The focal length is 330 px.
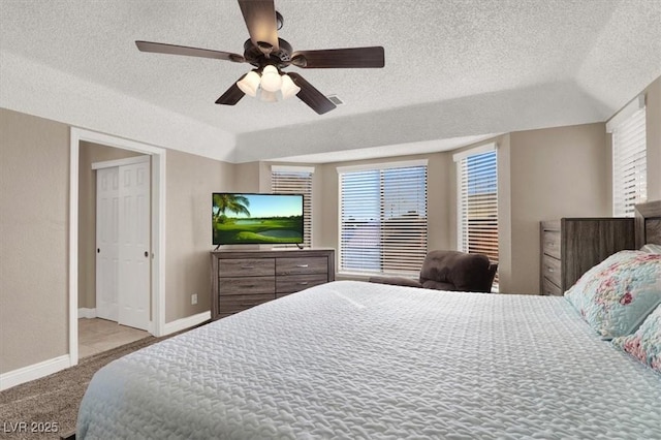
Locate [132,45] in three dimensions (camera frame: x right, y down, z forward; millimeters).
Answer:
(-1382, -1216, 2277)

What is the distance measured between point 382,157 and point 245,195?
1.97 metres

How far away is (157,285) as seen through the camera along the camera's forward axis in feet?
12.6

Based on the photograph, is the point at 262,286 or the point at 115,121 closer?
the point at 115,121

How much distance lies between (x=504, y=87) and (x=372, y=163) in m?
2.06

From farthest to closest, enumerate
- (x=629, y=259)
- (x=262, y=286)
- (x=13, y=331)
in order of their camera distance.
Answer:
(x=262, y=286) → (x=13, y=331) → (x=629, y=259)

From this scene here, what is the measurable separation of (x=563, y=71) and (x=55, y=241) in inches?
177

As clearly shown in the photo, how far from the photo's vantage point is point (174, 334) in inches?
154

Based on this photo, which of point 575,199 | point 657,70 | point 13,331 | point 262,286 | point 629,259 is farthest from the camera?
point 262,286

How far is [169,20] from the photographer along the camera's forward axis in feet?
6.51

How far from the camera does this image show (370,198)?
481cm

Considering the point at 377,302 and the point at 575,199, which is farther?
the point at 575,199

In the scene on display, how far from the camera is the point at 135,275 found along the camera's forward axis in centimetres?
412

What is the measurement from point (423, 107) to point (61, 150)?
345cm

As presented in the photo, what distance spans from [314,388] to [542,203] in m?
3.20

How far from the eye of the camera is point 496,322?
54.7 inches

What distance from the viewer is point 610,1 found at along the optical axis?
1.78 meters

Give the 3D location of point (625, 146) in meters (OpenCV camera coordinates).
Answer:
(2.50, -0.63, 2.76)

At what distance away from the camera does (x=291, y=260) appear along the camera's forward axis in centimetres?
415

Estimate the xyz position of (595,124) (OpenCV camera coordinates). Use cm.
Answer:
(248, -89, 305)

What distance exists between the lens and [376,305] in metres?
1.71

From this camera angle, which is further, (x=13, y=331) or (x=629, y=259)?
(x=13, y=331)

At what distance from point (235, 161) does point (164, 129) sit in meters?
1.25
